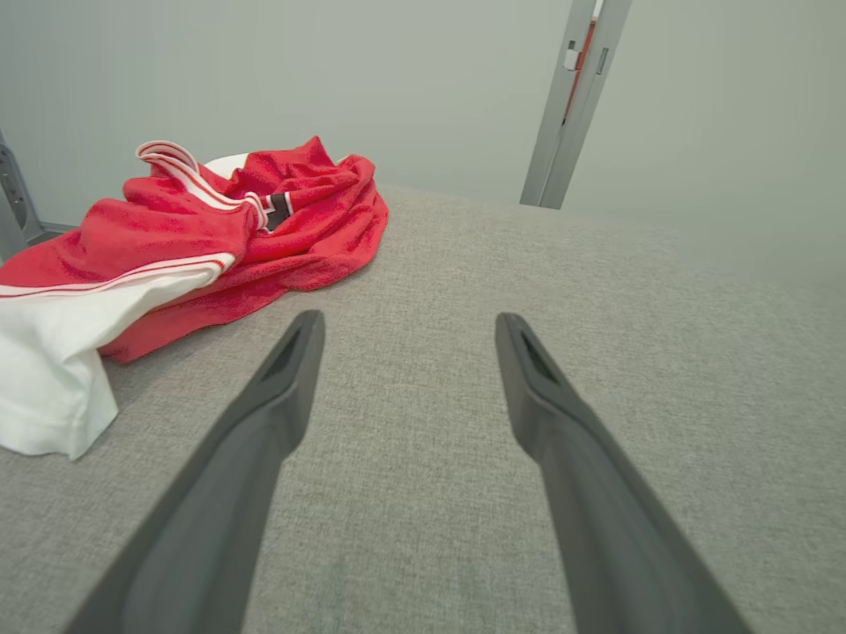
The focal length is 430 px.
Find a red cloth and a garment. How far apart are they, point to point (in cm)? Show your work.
Red cloth: at (181, 221), depth ≈ 26.2 cm
Garment: at (252, 225), depth ≈ 26.6 cm
Offset across the image ≈ 4.3 cm
Depth offset = 26.6 − 26.2 = 0.4 cm
Distance = √(offset across the image² + depth offset²) = √(4.3² + 0.4²) = 4.3 cm
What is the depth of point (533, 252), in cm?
33.9
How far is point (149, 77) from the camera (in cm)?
70.3
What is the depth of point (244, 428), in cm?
7.3
